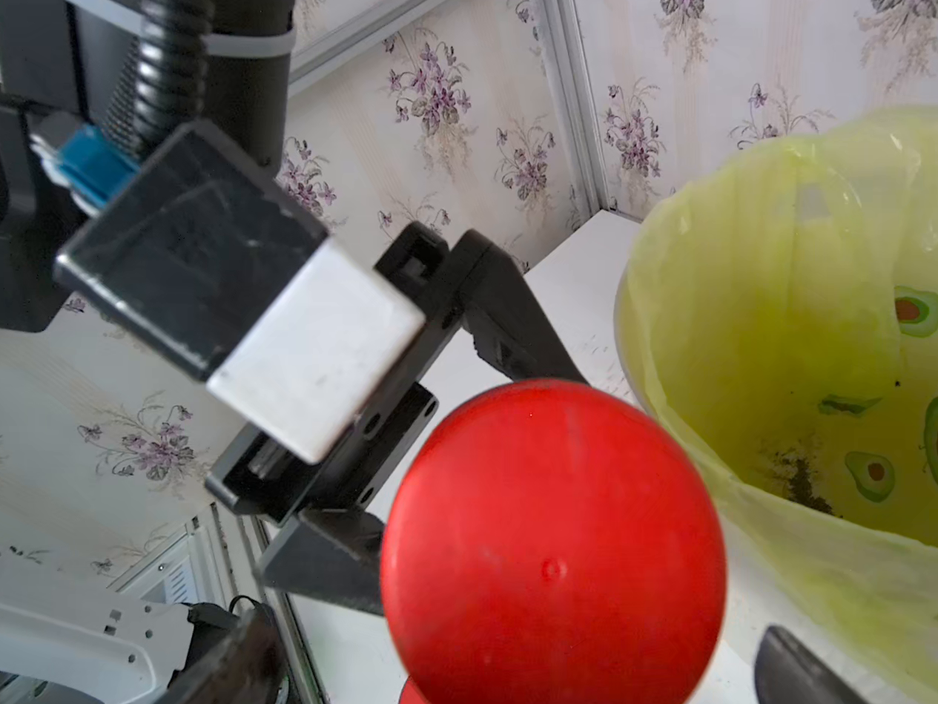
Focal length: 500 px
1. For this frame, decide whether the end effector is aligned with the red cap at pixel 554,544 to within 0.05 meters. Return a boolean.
true
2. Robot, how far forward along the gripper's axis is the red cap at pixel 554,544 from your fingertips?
Approximately 0.006 meters.
